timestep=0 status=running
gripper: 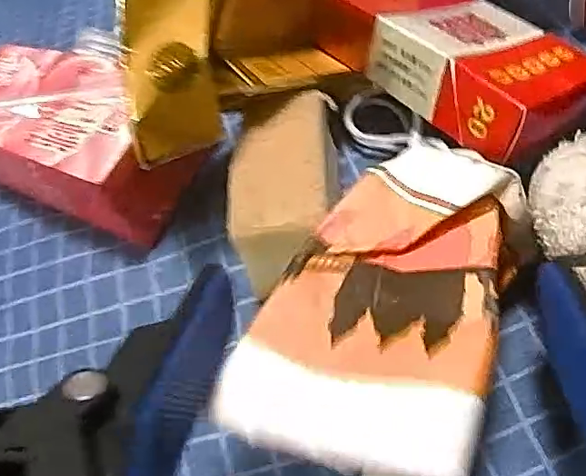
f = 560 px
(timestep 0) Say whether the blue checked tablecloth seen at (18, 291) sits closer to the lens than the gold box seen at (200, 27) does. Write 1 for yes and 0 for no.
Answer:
0
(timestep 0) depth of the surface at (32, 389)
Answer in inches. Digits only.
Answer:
7.0
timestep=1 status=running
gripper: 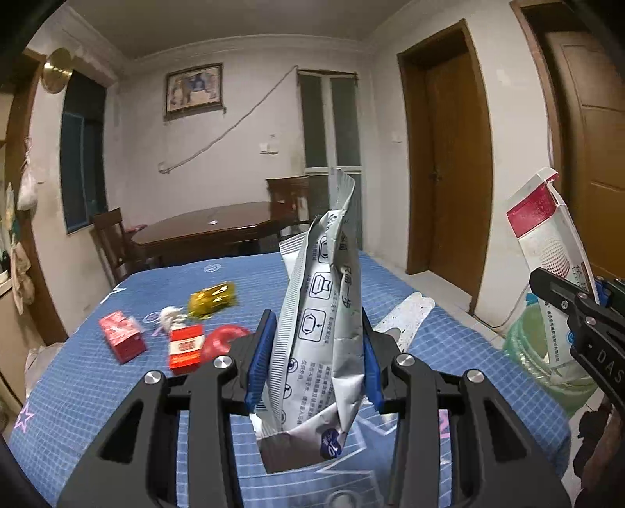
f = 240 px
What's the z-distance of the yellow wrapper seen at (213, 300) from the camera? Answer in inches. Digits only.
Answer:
16.2
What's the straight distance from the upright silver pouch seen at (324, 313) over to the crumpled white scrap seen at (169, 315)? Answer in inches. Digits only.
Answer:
14.1
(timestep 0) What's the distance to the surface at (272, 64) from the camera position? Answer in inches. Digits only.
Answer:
6.9
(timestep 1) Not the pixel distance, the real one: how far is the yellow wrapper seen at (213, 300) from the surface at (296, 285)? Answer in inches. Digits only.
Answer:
14.3
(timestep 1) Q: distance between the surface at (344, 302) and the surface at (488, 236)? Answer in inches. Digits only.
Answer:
66.5
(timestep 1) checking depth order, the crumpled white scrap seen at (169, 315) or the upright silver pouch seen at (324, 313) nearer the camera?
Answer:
upright silver pouch
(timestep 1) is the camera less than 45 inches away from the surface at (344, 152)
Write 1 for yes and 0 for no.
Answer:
0
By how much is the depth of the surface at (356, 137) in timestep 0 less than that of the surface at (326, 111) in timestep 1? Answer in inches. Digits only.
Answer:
80.2
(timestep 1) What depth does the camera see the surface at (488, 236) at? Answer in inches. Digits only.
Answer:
51.8
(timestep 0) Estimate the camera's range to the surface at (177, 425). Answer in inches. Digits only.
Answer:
3.5
